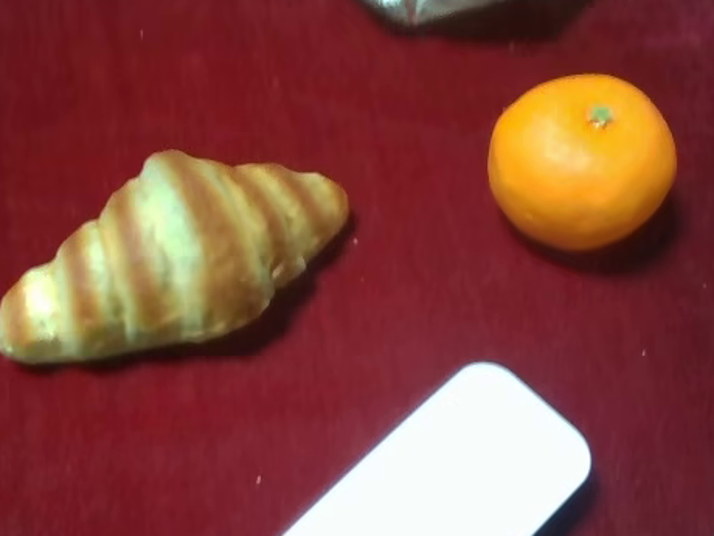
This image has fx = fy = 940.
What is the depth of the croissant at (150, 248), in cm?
38.8
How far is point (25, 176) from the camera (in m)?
0.43
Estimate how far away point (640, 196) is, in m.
0.38
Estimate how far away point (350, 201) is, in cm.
42.8
